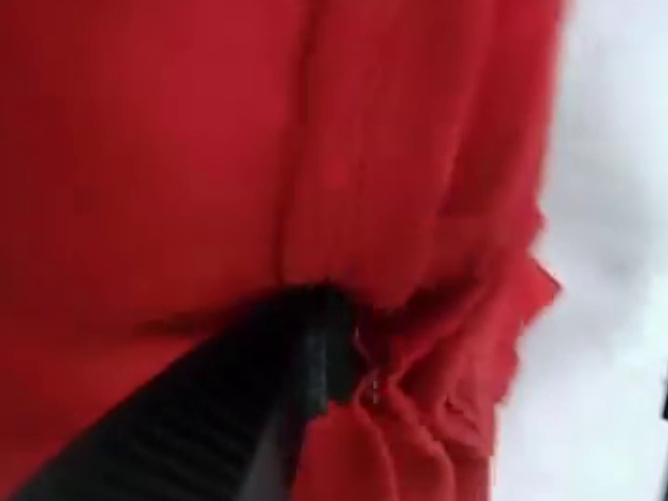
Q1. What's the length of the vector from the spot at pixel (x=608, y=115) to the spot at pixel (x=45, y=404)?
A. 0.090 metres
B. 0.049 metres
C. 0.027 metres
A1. A.

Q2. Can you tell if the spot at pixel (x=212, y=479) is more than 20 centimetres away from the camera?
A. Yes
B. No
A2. B.

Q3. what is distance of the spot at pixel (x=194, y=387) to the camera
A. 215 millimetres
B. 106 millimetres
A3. B.

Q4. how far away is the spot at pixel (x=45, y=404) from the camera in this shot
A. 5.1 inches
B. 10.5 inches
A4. A.

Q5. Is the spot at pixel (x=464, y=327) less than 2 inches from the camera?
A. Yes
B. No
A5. B.

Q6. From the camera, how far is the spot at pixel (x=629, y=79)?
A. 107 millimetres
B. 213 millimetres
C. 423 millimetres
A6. A.

